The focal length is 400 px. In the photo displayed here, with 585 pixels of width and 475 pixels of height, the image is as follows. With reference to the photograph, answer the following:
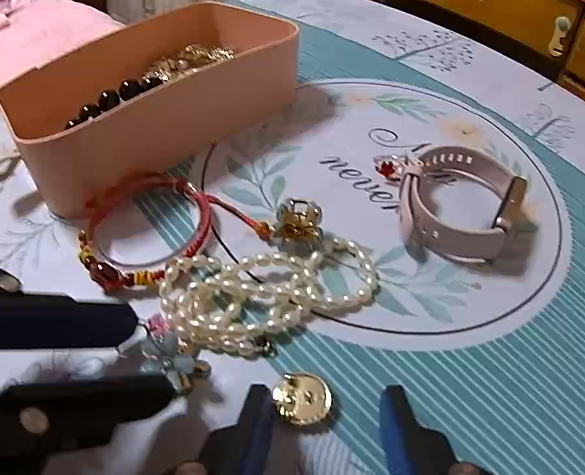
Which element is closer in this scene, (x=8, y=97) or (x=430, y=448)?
(x=430, y=448)

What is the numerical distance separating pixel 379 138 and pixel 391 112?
1.32 inches

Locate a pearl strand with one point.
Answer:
[259,293]

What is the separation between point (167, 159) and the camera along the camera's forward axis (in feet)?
0.658

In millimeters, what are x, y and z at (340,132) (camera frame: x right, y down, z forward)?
(26, -61, 224)

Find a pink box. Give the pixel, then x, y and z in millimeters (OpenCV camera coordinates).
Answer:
(167, 130), at (-62, -54, 189)

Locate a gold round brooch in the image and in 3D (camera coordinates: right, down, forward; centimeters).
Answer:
[303,398], at (0.3, 5.2, 12.2)

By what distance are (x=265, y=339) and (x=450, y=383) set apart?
6.8cm

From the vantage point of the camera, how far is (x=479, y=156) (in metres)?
0.189

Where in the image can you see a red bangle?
(147, 234)

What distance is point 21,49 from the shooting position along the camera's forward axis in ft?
2.514

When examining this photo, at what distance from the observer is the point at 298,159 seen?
0.680ft

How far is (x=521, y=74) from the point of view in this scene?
12.14 inches

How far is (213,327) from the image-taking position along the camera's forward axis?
5.55 inches

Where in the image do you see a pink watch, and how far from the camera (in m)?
[462,208], 0.185 m

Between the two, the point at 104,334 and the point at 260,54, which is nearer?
the point at 104,334

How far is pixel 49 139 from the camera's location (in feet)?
0.485

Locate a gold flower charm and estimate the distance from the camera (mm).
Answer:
[298,221], 159 mm

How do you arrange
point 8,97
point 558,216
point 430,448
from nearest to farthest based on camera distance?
point 430,448 < point 558,216 < point 8,97

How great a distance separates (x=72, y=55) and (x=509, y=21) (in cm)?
80.3

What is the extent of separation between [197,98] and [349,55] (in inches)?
6.44

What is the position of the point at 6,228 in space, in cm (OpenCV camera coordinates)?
(-16.0, -1.1, 18.3)

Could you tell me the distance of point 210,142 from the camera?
0.709ft
